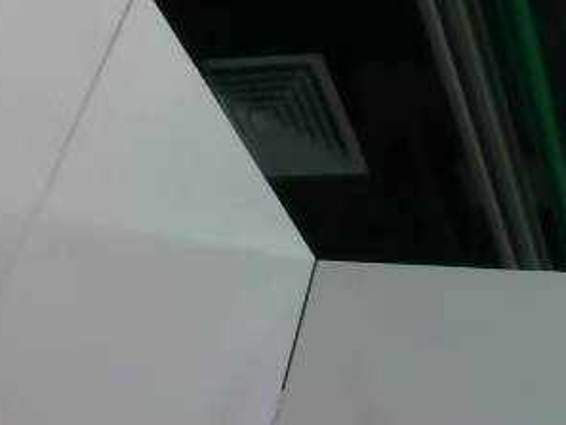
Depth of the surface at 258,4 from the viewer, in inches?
120.1
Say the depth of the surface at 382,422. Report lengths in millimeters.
1098
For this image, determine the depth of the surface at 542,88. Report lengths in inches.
117.6
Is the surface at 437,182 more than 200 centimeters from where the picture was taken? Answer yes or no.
Yes
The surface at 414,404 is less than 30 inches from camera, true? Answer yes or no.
No
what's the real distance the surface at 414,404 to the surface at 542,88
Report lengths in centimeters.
202.9
